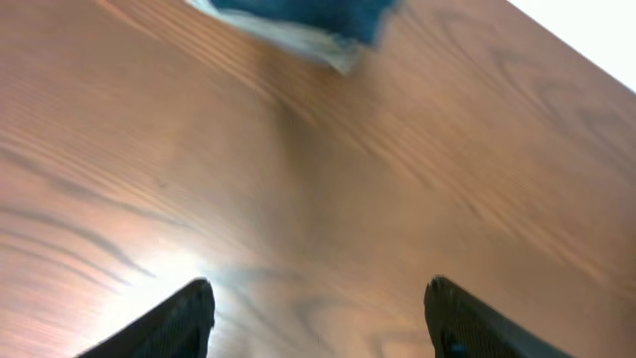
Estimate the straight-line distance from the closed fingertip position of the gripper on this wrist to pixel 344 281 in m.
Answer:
0.334

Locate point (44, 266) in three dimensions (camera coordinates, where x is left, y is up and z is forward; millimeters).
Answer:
(286, -89, 331)

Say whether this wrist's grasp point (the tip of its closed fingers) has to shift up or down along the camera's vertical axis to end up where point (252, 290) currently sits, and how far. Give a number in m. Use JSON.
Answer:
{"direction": "down", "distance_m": 0.098}

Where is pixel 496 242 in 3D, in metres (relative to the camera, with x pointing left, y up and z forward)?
(-0.265, -0.094, 0.482)

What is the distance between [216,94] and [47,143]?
0.185 meters

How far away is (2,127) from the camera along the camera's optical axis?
0.333 metres

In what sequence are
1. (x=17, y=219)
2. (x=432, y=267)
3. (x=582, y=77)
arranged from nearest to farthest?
(x=17, y=219), (x=432, y=267), (x=582, y=77)

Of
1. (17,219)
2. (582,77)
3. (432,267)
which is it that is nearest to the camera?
(17,219)

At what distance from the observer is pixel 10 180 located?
331 mm

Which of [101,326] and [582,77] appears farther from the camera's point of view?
[582,77]

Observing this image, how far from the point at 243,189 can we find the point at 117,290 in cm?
17.3

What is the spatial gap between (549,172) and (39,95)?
2.301 ft

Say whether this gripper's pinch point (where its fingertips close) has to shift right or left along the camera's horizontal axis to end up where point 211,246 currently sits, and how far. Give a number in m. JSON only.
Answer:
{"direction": "left", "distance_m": 0.126}

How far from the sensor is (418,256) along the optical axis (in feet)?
1.460

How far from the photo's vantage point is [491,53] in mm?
508

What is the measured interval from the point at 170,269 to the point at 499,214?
461 millimetres

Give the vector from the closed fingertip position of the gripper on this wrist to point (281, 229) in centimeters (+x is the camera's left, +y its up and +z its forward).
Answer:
(4.6, -2.7, 30.4)

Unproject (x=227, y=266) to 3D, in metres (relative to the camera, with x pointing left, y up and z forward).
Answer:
(0.109, -0.101, 0.379)

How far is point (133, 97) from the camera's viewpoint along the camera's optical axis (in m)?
0.369

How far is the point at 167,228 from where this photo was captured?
365mm

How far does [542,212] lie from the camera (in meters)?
0.509

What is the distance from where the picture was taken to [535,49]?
1.745ft

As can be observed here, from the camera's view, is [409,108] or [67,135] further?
[409,108]

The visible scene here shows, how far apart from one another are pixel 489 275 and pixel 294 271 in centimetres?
29.2

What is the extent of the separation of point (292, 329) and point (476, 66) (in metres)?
0.466

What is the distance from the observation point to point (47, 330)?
327mm

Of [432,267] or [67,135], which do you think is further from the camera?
[432,267]
